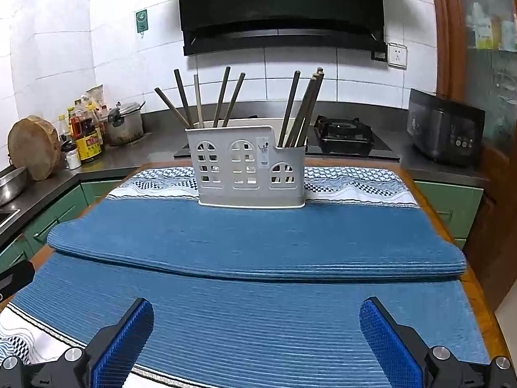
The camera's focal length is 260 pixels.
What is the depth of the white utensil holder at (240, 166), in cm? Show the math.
Actual size ≈ 18.6 cm
Edge pixels: (192, 163), (304, 163)
Apparent size = 304 - 192 = 112 px
Distance = focal length * actual size / apparent size = 260 * 18.6 / 112 = 43.2 cm
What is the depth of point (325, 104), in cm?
104.2
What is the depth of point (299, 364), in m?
0.21
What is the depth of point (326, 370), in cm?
20.5
